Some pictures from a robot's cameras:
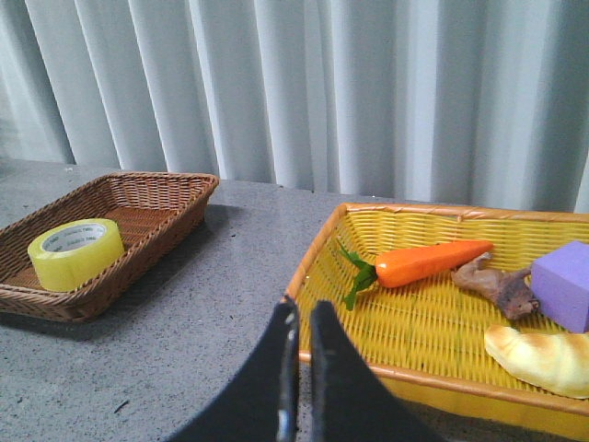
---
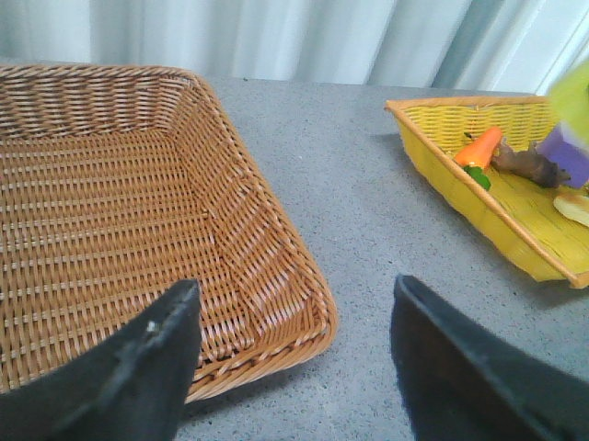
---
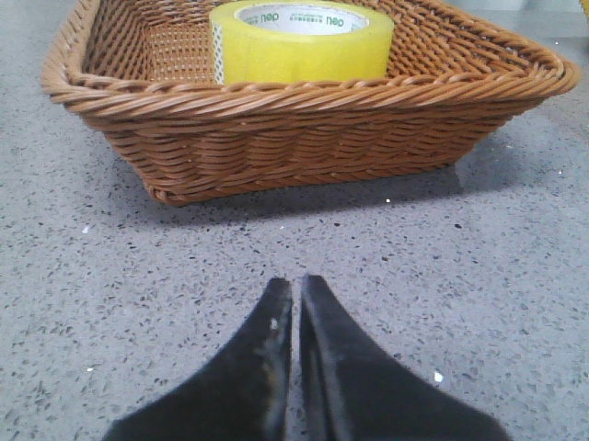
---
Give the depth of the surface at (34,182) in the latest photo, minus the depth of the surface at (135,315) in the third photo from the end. -30.5 centimetres
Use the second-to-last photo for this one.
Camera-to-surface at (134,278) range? 32.8 centimetres
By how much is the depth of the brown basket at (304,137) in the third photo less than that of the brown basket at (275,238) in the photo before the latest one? 13.8 centimetres
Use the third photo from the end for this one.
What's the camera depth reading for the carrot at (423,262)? 50.5 centimetres
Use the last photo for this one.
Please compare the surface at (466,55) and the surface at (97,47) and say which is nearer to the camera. The surface at (97,47)
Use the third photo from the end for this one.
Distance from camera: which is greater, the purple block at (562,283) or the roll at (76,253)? The roll
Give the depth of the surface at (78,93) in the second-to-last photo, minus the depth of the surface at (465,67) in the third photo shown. 14.5 centimetres
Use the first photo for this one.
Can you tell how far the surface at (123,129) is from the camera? 97.9 centimetres
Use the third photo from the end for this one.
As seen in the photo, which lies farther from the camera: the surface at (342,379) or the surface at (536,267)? The surface at (536,267)
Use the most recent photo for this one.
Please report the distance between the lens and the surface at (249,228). 20.8 centimetres
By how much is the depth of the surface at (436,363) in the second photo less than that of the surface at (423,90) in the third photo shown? 10.1 centimetres
